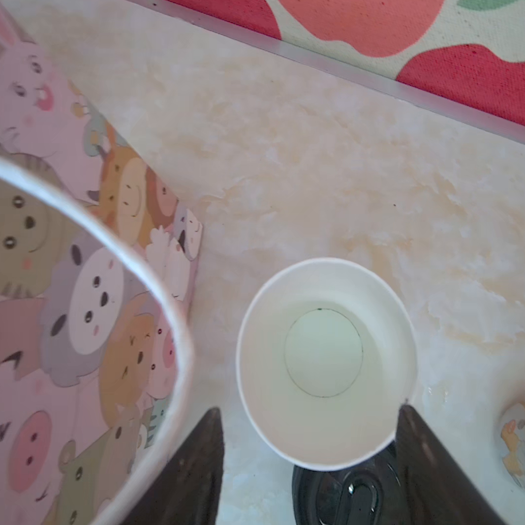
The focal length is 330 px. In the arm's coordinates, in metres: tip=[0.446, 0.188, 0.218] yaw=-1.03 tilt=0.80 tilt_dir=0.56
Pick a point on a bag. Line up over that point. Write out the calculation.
Bag: pixel (10, 261)
Going straight down, the gripper lands at: (308, 379)
Offset right in the image ≈ -0.110 m
Offset up in the image ≈ 0.048 m
Image right, in the arm's axes = (cos(yaw), sin(yaw)) = (cos(-1.03), sin(-1.03)) = (0.515, -0.857)
Image up, in the arm's axes = (-sin(yaw), cos(yaw)) = (0.857, 0.515)
Move = offset right · image right + offset up · image up = -0.110 · (0.515, -0.857) + 0.048 · (0.857, 0.515) = (-0.016, 0.119) m
Target = tip + move = (0.446, 0.188) + (-0.016, 0.119) = (0.430, 0.307) m
Length of the move = √((-0.016)² + 0.119²) = 0.120 m
Already lined up (within 0.02 m)? 0.120 ≥ 0.02, so no
